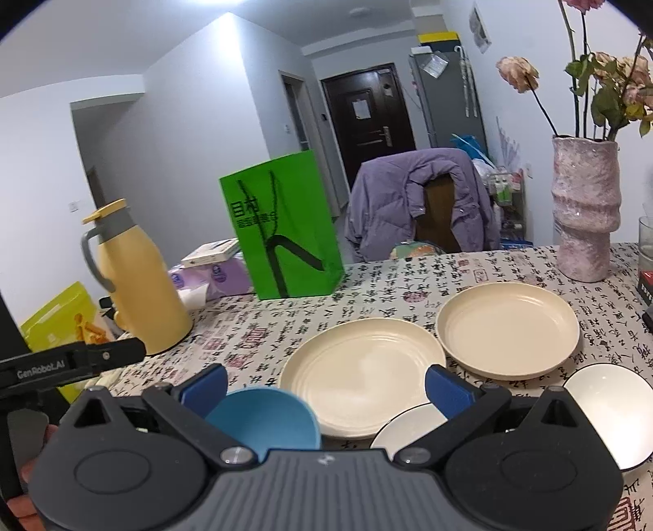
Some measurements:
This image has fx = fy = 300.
**Guess how far the spot at (359,339) is from the lens.**
1.4 feet.

**i need the depth for the spot at (307,47)**
11.6 feet.

**Estimate how far from the lens the spot at (317,229) is.**
1.9 feet.

